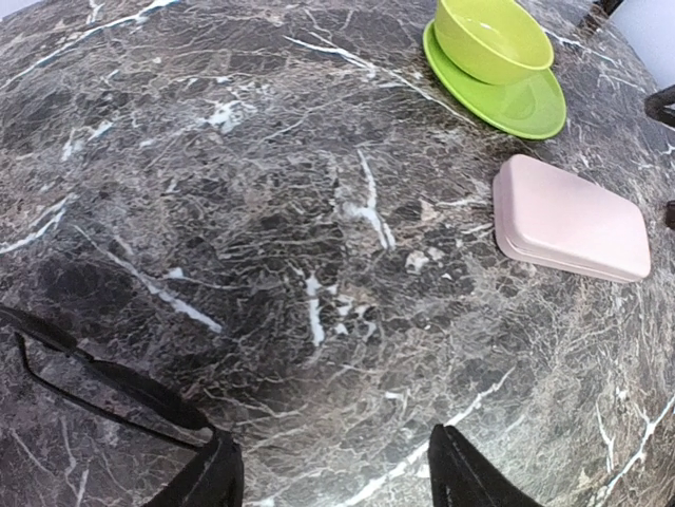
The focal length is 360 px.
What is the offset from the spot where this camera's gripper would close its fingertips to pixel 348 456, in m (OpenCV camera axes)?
(0.009, 0.059, 0.089)

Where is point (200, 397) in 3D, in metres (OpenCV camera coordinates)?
(-0.069, 0.077, 0.178)

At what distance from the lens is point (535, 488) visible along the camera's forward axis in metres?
0.19

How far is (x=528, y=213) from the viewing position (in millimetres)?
212

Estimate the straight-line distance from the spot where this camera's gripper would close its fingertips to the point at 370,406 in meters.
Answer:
0.11

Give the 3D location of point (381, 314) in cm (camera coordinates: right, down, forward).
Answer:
(3.1, 3.5, 20.8)

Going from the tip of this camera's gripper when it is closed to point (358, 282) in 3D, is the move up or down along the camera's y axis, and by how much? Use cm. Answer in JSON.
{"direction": "up", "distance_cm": 3.8}

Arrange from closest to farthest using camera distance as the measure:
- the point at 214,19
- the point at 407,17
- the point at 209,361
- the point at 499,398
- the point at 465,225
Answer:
the point at 209,361
the point at 499,398
the point at 465,225
the point at 214,19
the point at 407,17

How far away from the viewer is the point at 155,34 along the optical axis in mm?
242

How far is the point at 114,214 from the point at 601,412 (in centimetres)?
38.2

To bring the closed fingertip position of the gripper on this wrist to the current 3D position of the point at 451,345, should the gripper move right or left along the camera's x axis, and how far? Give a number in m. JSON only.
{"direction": "right", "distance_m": 0.073}

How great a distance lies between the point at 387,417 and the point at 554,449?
137 mm

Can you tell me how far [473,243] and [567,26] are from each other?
0.43 m

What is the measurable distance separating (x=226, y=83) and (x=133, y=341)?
0.607ft

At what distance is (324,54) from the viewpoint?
259 millimetres

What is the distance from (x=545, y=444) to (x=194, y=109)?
340mm

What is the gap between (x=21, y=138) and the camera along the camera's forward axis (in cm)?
19.8

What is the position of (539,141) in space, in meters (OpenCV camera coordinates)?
(0.188, -0.101, 0.275)

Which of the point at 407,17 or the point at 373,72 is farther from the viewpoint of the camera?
the point at 407,17

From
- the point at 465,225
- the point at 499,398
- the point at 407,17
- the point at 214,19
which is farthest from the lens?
the point at 407,17

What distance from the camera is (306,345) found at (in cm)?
19.6

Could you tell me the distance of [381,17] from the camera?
287 mm

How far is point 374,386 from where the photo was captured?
19.5 cm

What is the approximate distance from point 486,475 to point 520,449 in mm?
185

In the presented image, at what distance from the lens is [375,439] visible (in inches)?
7.32

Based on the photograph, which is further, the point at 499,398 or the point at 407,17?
the point at 407,17
